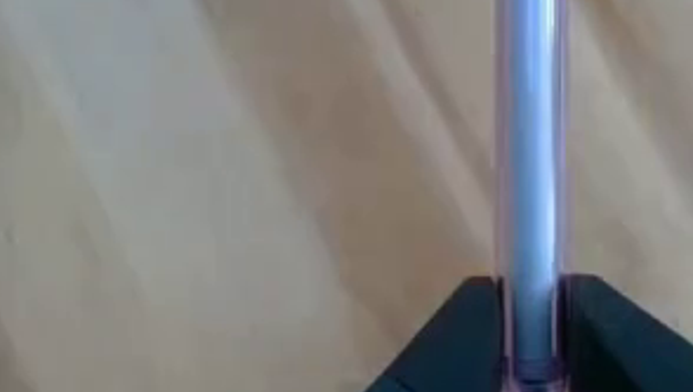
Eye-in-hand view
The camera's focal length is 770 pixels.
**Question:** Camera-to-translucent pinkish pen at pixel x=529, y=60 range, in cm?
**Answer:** The depth is 9.7 cm.

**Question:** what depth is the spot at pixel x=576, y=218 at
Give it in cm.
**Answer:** It's roughly 19.2 cm from the lens.

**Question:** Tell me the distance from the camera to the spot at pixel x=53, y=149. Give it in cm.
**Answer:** I'd say 20.6 cm.

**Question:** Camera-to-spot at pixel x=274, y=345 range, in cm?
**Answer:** Around 19.6 cm.

